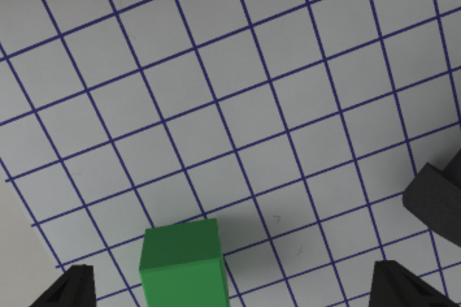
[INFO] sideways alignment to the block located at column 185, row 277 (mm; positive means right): -14
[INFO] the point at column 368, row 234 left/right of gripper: right
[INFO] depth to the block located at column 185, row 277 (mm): 178
